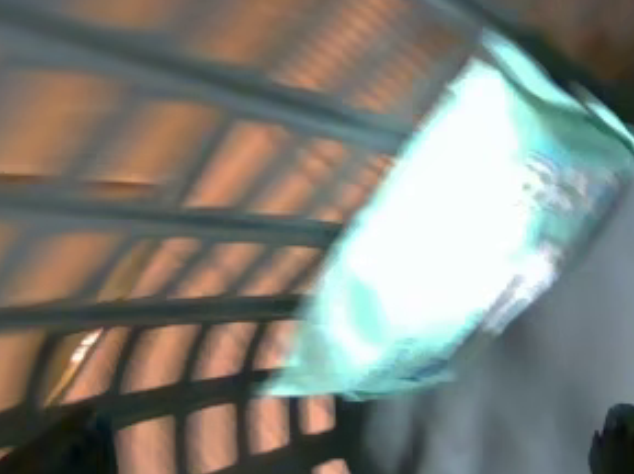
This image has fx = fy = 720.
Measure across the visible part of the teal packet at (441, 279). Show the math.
Actual span ~ 11.1 cm
Endpoints: (357, 397), (578, 88)
Apparent span = sqrt((578 - 357)**2 + (397 - 88)**2) = 380 px
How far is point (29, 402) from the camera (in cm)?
17.4
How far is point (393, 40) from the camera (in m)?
0.15
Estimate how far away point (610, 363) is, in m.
0.22
